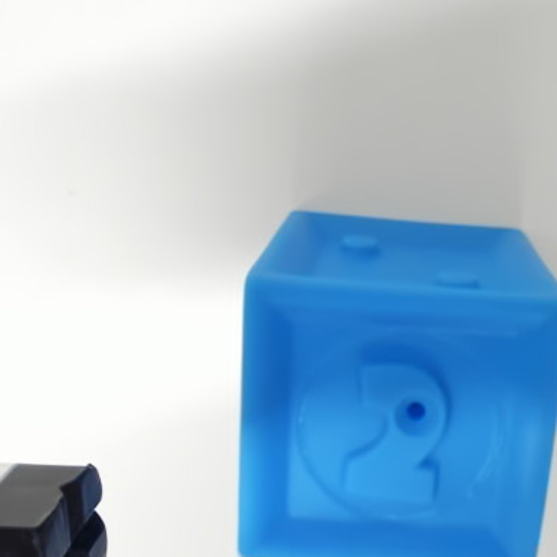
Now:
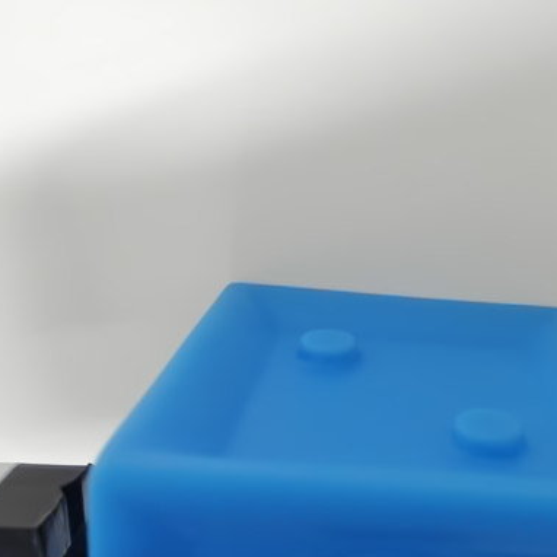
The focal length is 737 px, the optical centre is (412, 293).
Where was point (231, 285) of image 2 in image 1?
[293, 211]
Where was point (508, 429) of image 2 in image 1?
[468, 273]
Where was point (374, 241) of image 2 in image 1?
[388, 182]
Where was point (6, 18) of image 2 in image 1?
[154, 35]
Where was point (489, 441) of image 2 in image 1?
[457, 278]
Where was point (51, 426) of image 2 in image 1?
[170, 310]
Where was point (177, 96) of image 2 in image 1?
[261, 86]
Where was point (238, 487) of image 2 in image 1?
[320, 294]
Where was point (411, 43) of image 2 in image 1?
[413, 51]
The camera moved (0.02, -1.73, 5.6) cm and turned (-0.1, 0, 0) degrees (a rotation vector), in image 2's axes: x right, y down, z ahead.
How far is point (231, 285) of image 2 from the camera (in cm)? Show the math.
Match in image 1: (293, 211)
Lens distortion: small
Without the rotation = (293, 211) rotated by (0.1, 0, 0) degrees = (293, 210)
Shift in y = 210 - 285 = -75 px
Pixels from centre = 210 - 293 = -83 px
Depth = (focal length · move down - pixels from centre · move ahead) / shift = (737 · (-1.73) - (-83) · 5.6) / (-75) = (-1275.01 - (-464.8)) / (-75) = -810.21 / (-75) = 10.8 cm
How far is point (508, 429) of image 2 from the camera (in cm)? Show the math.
Match in image 1: (468, 273)
Lens distortion: small
Without the rotation = (468, 273) rotated by (0.1, 0, 0) degrees = (468, 272)
Shift in y = 272 - 429 = -157 px
Pixels from centre = 272 - 293 = -21 px
Depth = (focal length · move down - pixels from centre · move ahead) / shift = (737 · (-1.73) - (-21) · 5.6) / (-157) = (-1275.01 - (-117.6)) / (-157) = -1157.41 / (-157) = 7.4 cm
